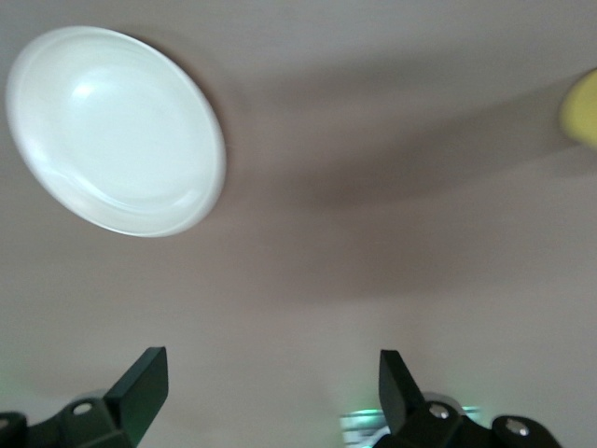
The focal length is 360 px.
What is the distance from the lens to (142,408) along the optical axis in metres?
0.125

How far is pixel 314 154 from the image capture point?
35.2 centimetres

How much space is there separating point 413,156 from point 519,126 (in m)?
0.094

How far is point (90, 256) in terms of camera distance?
444 millimetres

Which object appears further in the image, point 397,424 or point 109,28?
point 109,28

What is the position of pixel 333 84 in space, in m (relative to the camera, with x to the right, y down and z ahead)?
(0.029, -0.124, 0.318)

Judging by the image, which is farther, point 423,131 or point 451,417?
point 423,131

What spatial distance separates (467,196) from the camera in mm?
361

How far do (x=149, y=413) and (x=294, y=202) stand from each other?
0.270m

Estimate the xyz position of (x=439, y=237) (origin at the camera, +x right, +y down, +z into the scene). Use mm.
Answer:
(149, 13, 387)

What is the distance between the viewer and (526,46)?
0.951 feet

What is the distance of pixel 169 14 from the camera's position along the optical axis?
11.85 inches

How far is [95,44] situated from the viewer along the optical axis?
0.309 meters

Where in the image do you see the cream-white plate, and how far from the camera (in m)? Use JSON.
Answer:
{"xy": [112, 131], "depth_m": 0.356}

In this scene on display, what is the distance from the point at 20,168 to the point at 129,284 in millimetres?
177

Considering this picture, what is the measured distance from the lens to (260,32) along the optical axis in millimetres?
302

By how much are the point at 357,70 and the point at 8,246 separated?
1.525 feet

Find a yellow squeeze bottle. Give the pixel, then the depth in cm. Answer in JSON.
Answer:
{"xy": [580, 107], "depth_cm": 29.2}

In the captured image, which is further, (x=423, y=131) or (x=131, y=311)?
(x=131, y=311)
